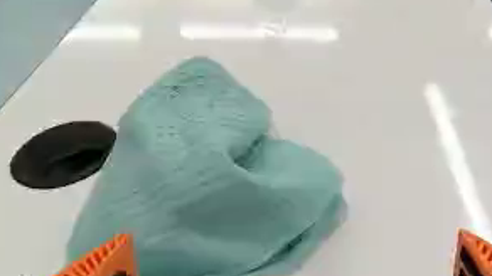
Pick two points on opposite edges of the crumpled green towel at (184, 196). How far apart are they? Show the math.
True size ≈ 13.2 cm
Opposite edges: (116, 139), (277, 275)
Apparent size = √((277 - 116)² + (275 - 139)²) = 211 px
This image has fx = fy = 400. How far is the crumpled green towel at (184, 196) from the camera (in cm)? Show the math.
Distance = focal length × true size / apparent size = 400 × 13.2 / 211 = 25.0 cm
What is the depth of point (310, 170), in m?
0.278
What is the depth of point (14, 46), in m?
2.071
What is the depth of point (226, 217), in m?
0.239
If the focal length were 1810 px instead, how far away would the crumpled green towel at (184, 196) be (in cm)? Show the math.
Distance = focal length × true size / apparent size = 1810 × 13.2 / 211 = 113.2 cm
